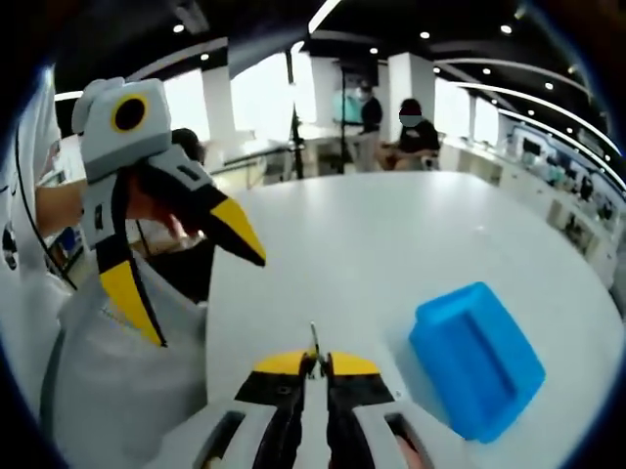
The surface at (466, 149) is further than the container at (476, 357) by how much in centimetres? 194.8 cm
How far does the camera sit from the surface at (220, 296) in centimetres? 29.1 cm
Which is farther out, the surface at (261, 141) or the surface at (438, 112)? the surface at (438, 112)
